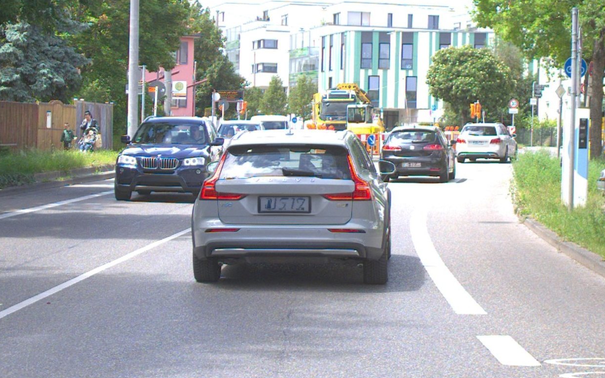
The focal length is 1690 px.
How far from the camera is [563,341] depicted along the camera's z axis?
40.3ft

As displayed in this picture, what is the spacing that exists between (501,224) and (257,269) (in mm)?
11157

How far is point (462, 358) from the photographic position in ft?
37.8

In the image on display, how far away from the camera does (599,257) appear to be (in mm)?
18787

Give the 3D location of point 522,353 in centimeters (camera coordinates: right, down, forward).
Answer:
(150, 111, 1158)

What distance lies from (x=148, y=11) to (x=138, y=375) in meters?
44.4

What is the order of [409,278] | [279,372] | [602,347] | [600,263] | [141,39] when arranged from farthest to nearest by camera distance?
[141,39], [600,263], [409,278], [602,347], [279,372]

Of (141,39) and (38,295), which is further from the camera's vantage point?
(141,39)

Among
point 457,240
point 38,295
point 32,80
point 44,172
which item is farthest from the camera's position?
point 32,80

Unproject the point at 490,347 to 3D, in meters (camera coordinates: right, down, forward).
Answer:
(1.32, 1.11, 11.97)

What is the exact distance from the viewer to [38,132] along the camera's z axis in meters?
51.5

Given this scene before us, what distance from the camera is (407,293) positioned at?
51.3ft

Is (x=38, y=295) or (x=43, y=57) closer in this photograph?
(x=38, y=295)

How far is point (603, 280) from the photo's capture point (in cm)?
1719

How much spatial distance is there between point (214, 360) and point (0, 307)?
351 cm

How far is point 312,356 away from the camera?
11301 millimetres

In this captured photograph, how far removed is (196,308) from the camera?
1434cm

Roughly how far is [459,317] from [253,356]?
9.72 feet

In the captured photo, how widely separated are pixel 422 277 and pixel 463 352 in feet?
17.9

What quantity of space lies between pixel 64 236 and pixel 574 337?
36.3 ft

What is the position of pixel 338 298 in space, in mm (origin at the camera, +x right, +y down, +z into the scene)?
(316, 966, 15087)

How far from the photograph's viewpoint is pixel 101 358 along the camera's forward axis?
1107cm
